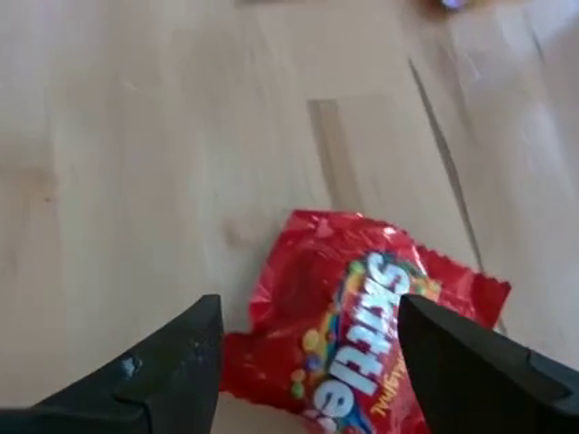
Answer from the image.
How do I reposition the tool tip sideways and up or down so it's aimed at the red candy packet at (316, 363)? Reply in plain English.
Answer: To aim the arm at the red candy packet at (316, 363), jog it 1 mm to the left and 15 mm down.
